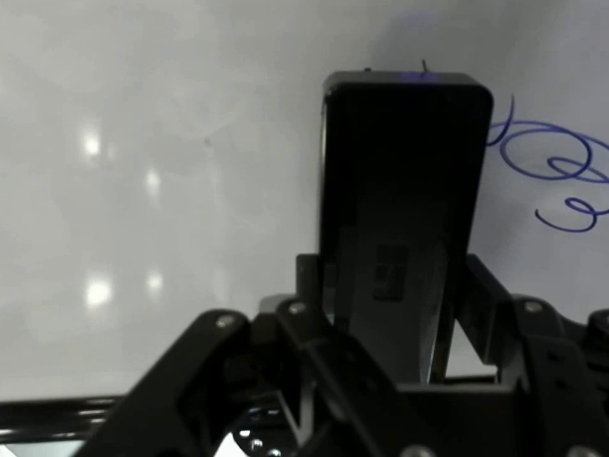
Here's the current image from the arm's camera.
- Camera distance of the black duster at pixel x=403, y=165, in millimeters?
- 135 mm
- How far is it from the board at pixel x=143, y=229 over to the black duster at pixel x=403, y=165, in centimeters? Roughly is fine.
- 12 cm
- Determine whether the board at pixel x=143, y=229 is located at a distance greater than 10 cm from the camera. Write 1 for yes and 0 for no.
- 1
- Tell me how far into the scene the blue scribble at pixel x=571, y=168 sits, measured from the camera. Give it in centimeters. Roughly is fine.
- 19 cm
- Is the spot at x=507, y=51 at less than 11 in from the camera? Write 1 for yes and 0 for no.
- 1
